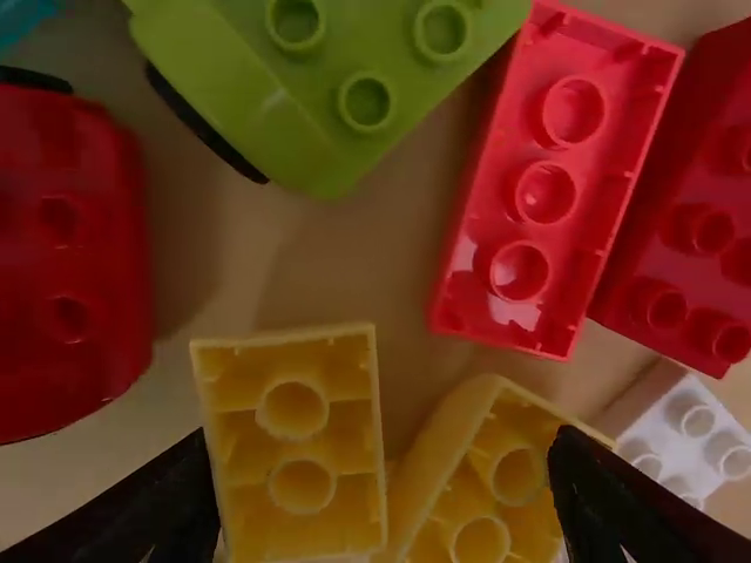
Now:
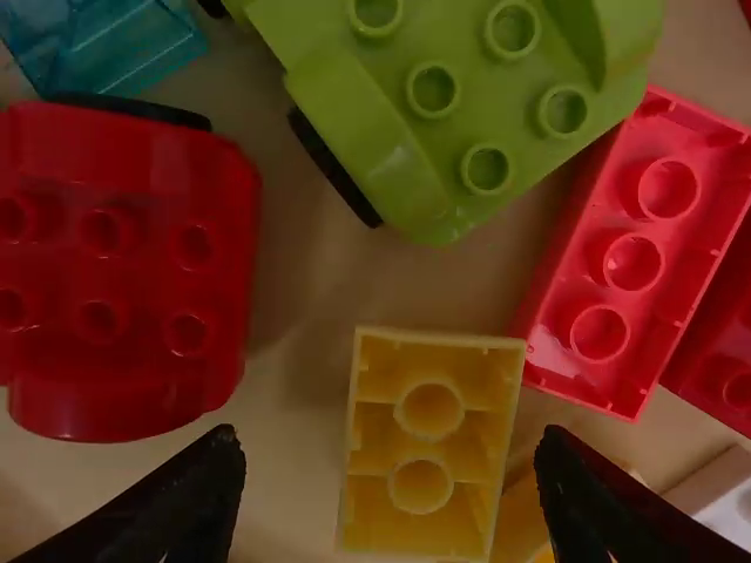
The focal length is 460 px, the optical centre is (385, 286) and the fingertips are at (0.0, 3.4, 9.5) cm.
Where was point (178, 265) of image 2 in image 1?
[47, 243]
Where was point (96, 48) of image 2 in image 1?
out of view
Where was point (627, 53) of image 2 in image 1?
out of view
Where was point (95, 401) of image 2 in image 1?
out of view
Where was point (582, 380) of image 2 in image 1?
[510, 323]
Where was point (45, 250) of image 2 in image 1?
out of view
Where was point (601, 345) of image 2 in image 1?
[525, 284]
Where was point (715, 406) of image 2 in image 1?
[640, 331]
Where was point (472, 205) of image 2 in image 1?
[359, 146]
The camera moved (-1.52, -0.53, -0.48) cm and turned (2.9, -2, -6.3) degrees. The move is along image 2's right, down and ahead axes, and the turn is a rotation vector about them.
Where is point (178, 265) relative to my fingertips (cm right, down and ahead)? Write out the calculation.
Same point in image 1: (47, 243)
Lens distortion: small
Corrected for the turn = (47, 243) rotated by (-2.9, 2, 6.3) degrees = (78, 232)
Disparity in x = 78 − 178 = -100 px
Pixels from centre = 78 − 385 = -307 px
Depth = (focal length × move right − pixels from centre × move ahead) / disparity = (460 × (-1.52) − (-307) × (-0.48)) / (-100) = (-699.2 − 147.36) / (-100) = -846.56 / (-100) = 8.5 cm
Right of the camera = (x − centre x) × depth / focal length = (178 − 385) × 8.5 / 460 = -3.8 cm
Down from the camera = (y − centre y) × depth / focal length = (265 − 286) × 8.5 / 460 = -0.4 cm
Offset = (right, down, depth) − fingertips = (-3.8, -0.4, 8.5) − (0.0, 3.4, 9.5) = (-3.8, -3.8, -1.0) cm
Would the fingertips close on that exact spot? no
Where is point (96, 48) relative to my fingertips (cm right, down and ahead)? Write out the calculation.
Same point in image 1: out of view, so can't triangulate
Depth ≈ 7.6 cm
Right of the camera = (x − centre x) × depth / focal length = (96 − 385) × 7.6 / 460 = -4.8 cm
Down from the camera = (y − centre y) × depth / focal length = (48 − 286) × 7.6 / 460 = -3.9 cm
Offset = (right, down, depth) − fingertips = (-4.8, -3.9, 7.6) − (0.0, 3.4, 9.5) = (-4.8, -7.3, -1.9) cm
Would the fingertips close on that exact spot? no
